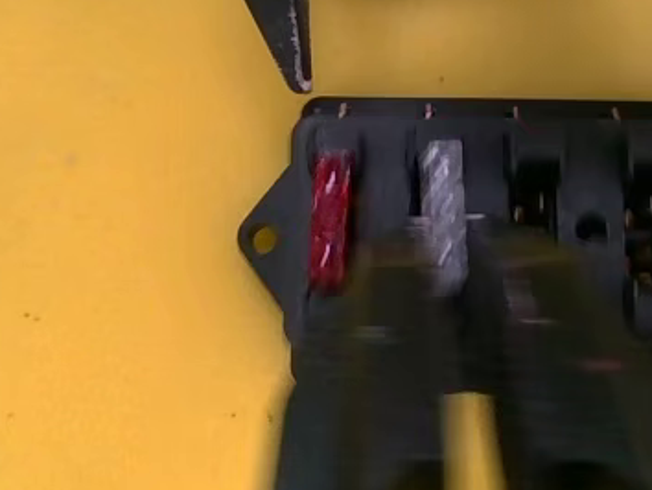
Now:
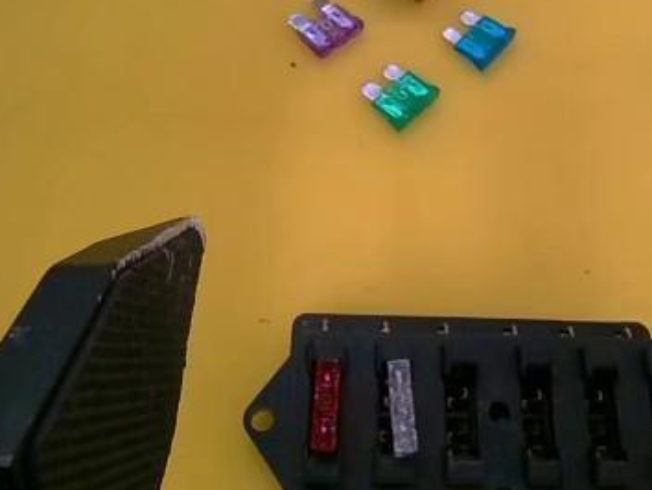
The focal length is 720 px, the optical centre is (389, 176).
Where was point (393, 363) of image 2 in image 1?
[437, 146]
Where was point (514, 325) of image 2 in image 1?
[616, 108]
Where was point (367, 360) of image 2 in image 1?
[396, 153]
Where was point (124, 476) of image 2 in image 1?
on the gripper
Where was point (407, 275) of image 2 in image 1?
[472, 50]
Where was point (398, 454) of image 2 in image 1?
[439, 280]
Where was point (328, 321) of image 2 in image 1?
[347, 107]
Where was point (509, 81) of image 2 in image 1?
out of view
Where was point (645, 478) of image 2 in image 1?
out of view
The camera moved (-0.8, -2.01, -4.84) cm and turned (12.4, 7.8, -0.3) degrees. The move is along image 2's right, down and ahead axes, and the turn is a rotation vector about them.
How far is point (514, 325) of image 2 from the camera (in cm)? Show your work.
Match in image 1: (616, 108)
Lens distortion: small
Without the rotation = (616, 108) rotated by (-12.4, -7.8, 0.3) degrees = (512, 265)
Shift in y = 265 - 325 = -60 px
Pixels from centre = 265 - 176 = 89 px
Depth = (focal length * move down - pixels from centre * move ahead) / shift = (720 * (-2.01) - 89 * (-4.84)) / (-60) = (-1447.2 - (-430.76)) / (-60) = -1016.44 / (-60) = 16.9 cm
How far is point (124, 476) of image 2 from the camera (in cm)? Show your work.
Match in image 1: it moves with the camera, so can't triangulate
Estimated depth ≈ 7.3 cm
